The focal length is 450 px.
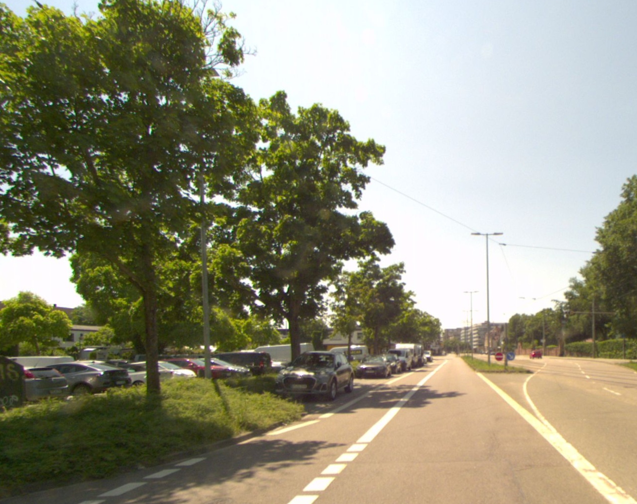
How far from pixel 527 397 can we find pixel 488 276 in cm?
1994

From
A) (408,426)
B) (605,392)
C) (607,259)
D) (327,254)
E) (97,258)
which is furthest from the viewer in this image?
(607,259)

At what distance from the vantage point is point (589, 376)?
20.6 metres

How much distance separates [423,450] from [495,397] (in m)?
7.39

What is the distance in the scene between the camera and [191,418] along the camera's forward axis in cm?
1016

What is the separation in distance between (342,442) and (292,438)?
141 centimetres

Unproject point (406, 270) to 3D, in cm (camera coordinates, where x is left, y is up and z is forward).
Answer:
(-799, -140, 4092)

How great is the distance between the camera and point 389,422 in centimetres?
1038

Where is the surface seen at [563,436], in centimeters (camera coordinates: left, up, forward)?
(-433, -321, 691)

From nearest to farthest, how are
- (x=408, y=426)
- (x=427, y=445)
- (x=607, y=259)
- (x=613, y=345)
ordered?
(x=427, y=445)
(x=408, y=426)
(x=607, y=259)
(x=613, y=345)

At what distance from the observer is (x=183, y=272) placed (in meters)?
21.0

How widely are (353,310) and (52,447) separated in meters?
24.9

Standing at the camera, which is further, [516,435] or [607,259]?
[607,259]

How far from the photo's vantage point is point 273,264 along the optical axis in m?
21.2

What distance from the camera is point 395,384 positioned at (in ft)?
71.8

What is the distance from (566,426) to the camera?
779 centimetres

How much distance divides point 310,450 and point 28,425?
4732mm

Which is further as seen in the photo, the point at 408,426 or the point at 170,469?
the point at 408,426

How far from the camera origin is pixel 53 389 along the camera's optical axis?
18394 millimetres

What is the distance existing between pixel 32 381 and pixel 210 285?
7093 mm

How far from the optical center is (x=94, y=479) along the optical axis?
22.0 feet

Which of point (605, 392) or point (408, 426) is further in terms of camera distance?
point (605, 392)

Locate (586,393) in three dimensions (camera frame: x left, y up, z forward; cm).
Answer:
(-902, -455, 1317)
